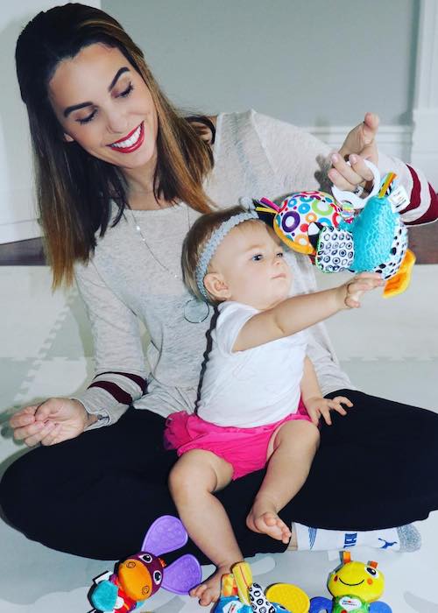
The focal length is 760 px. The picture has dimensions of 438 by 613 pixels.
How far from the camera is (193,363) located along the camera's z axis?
4.13ft

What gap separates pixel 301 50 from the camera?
113 inches

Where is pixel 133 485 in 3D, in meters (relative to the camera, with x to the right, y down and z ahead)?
(-0.13, 0.26, 1.11)

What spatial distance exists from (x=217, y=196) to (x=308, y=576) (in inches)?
24.1

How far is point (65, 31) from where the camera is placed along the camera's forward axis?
107 centimetres

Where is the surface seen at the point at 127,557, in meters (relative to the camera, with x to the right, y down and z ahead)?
(-0.14, 0.38, 1.14)

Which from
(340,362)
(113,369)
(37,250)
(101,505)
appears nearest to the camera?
(101,505)

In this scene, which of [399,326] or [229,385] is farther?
[399,326]

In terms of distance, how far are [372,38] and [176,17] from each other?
738 mm

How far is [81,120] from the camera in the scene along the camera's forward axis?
112cm

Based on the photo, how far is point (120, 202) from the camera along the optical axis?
127 cm

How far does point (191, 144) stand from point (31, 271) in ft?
4.67

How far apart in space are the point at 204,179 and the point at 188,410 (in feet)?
1.26

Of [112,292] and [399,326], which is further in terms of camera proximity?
[399,326]

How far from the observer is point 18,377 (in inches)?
72.8

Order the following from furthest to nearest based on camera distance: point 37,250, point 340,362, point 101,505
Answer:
point 37,250 > point 340,362 > point 101,505

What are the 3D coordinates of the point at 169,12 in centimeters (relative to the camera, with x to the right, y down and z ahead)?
(-19, -110, 284)

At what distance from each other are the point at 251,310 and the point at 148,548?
38 cm

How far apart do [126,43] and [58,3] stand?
1674 millimetres

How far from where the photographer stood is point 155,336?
1308 mm

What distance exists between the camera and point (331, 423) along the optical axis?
3.83 ft

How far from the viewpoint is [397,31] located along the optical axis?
2.81 metres

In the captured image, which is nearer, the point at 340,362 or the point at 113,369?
the point at 113,369
